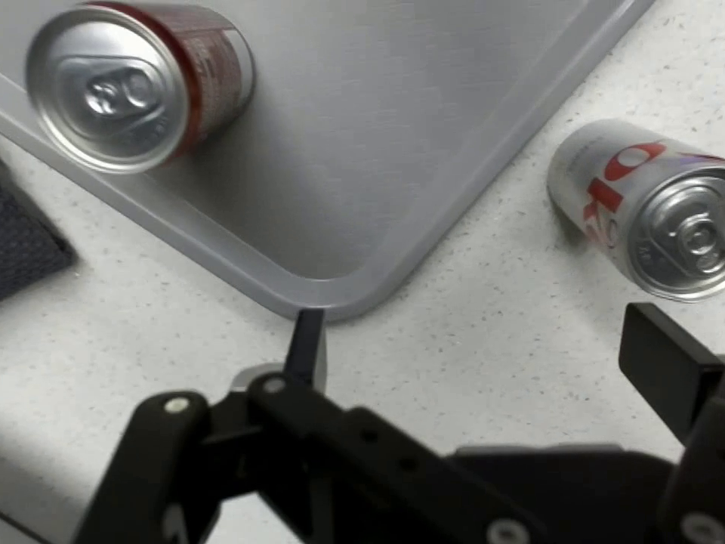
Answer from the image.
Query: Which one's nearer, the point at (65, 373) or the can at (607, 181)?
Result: The can at (607, 181).
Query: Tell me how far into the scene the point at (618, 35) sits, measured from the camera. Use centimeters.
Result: 25.4 cm.
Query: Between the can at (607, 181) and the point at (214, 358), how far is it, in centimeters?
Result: 25.3 cm.
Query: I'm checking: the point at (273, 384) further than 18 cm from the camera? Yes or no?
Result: No.
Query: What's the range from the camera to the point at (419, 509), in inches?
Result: 2.9 in.
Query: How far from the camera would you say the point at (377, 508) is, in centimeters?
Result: 8.3 cm.
